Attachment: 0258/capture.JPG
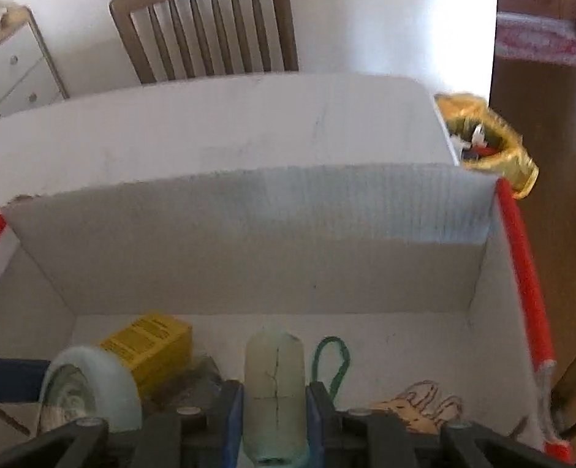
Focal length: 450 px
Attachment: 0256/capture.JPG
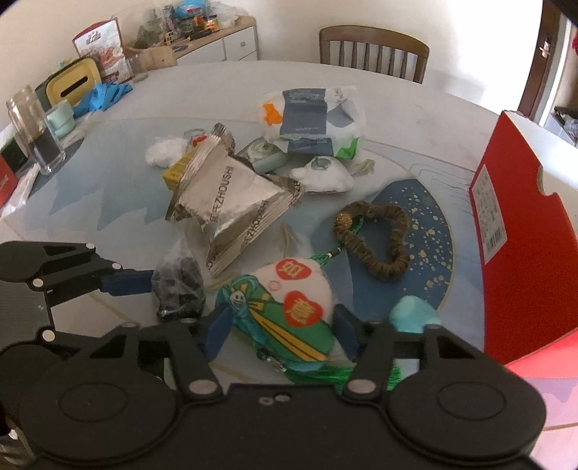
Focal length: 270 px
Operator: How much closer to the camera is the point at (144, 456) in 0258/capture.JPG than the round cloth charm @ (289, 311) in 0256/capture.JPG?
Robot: 0.073m
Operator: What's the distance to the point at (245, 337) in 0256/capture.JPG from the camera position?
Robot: 0.177m
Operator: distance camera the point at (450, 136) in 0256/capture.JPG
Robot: 0.319m
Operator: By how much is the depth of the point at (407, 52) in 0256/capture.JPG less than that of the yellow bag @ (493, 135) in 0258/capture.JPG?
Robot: 0.339m
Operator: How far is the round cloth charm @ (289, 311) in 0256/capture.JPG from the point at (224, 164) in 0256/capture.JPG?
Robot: 0.128m
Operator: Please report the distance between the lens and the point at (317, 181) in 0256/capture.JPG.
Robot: 0.235m
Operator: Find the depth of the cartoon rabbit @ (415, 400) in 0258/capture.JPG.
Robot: 0.202m
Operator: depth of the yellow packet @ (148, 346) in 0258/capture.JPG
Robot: 0.232m
